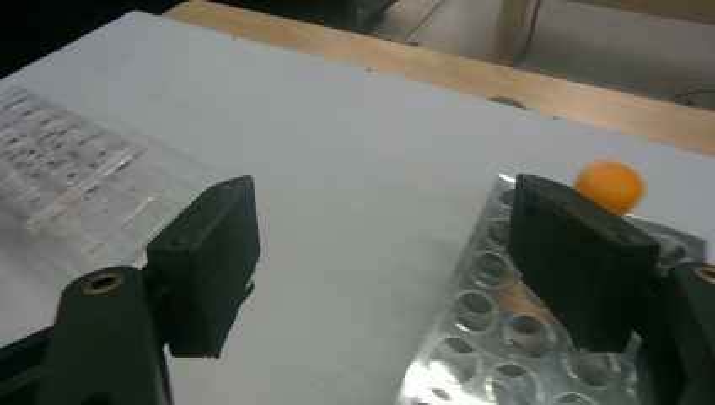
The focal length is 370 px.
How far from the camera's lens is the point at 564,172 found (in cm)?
30.4

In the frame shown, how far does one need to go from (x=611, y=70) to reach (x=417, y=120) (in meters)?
1.664

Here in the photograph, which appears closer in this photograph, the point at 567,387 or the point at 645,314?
the point at 645,314

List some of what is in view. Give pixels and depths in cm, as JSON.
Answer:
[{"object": "blurred cap", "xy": [609, 184], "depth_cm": 13.1}]

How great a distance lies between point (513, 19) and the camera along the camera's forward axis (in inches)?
55.44

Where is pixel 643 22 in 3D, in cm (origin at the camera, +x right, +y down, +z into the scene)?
(141.1, -88.5, 179.4)

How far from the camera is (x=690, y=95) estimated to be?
1435mm

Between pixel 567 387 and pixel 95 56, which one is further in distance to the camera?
pixel 95 56

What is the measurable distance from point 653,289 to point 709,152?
0.383m

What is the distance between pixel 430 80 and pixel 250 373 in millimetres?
361

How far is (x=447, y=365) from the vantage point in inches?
5.88

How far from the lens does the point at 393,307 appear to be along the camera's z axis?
0.788ft

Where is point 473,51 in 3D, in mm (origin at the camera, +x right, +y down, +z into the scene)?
(549, -714, 1729)

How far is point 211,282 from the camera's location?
0.075 m

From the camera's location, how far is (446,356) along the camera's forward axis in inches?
5.96

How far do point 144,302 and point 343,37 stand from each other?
50.9 centimetres

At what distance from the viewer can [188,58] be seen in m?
0.454

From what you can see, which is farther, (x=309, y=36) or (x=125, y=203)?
(x=309, y=36)
